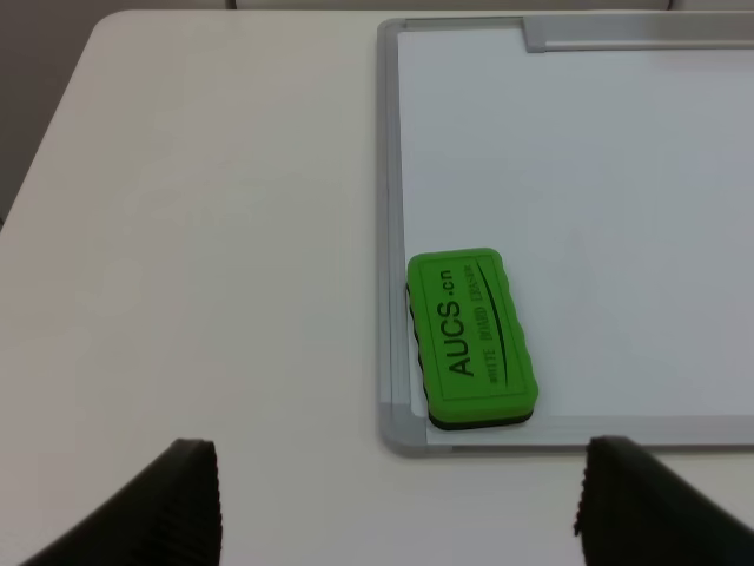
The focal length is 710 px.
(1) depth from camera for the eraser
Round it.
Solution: approximately 37 centimeters
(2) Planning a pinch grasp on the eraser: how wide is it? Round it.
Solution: approximately 6 centimeters
